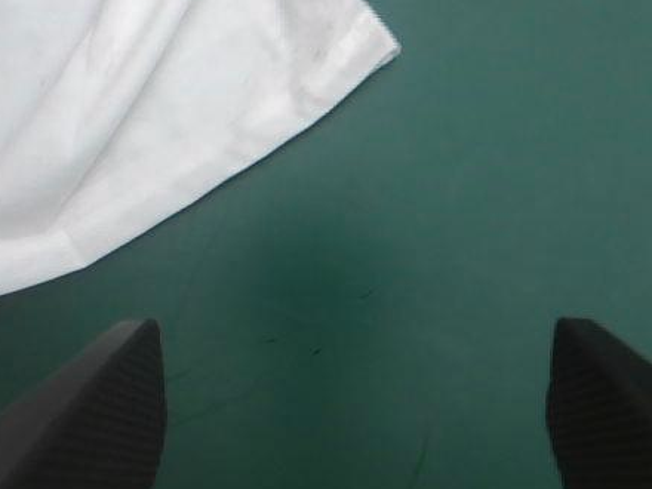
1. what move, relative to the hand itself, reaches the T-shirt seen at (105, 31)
I'd say 10.0 centimeters to the left, 2.3 centimeters up and 20.2 centimeters forward.
